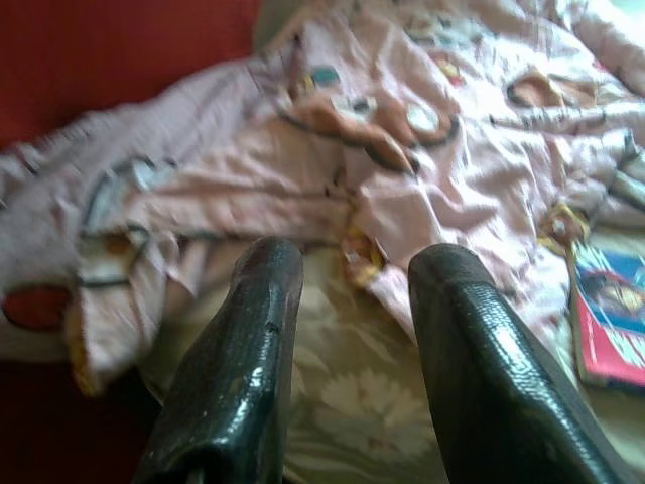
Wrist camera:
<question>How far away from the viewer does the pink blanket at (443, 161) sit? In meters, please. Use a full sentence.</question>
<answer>Seen from the camera, the pink blanket at (443, 161) lies at a depth of 0.488 meters.</answer>
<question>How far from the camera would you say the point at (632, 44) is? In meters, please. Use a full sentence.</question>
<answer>Seen from the camera, the point at (632, 44) lies at a depth of 0.690 meters.</answer>
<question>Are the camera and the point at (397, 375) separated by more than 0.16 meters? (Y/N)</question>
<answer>Y</answer>
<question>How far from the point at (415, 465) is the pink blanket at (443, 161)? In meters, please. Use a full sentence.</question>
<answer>The segment joining the pink blanket at (443, 161) and the point at (415, 465) has a length of 0.330 meters.</answer>
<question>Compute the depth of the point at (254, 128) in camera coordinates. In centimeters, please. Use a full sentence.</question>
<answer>The point at (254, 128) lies at roughly 47.8 centimeters from the camera.</answer>
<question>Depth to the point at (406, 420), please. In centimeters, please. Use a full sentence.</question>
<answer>Relative to the camera, the point at (406, 420) sits at a depth of 35.6 centimeters.</answer>
